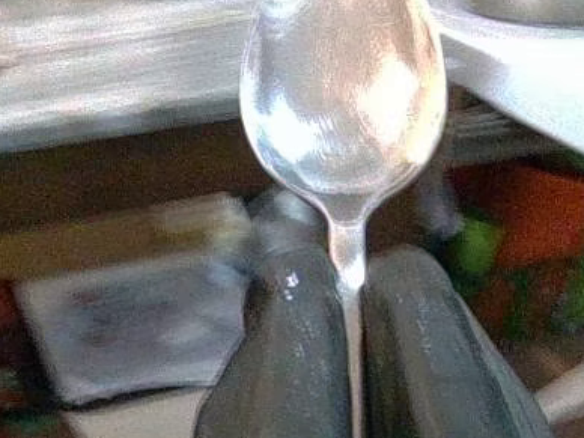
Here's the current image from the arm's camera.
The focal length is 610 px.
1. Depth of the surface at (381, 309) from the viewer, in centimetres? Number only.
7.8
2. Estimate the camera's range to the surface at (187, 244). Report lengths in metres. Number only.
1.068
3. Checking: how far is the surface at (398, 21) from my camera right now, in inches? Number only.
4.9
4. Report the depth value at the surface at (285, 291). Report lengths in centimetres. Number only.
8.1
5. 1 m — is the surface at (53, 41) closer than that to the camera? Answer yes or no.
Yes.
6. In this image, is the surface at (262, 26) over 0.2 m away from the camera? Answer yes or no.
No.
